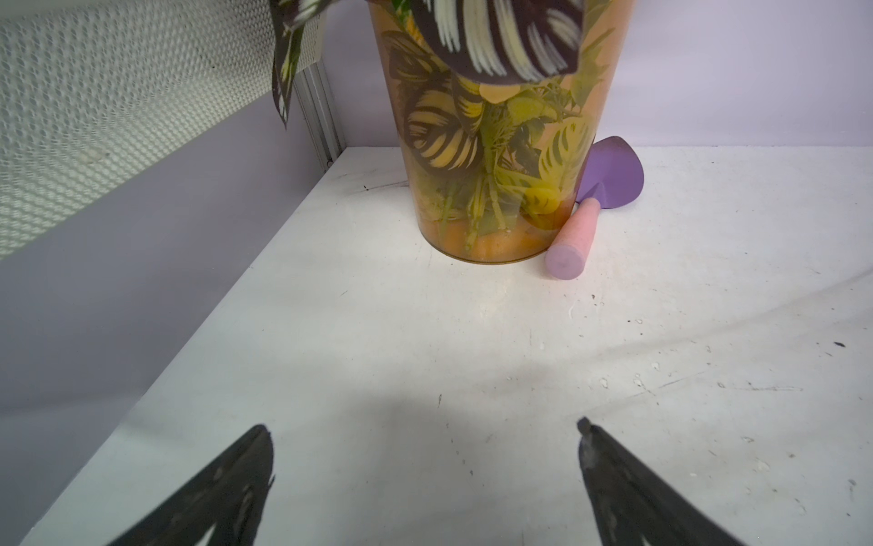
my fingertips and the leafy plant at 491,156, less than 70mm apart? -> no
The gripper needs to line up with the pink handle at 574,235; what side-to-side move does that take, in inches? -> right: 4.1in
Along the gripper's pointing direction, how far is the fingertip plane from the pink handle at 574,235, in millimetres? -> 147mm
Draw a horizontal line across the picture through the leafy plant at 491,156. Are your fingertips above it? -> no
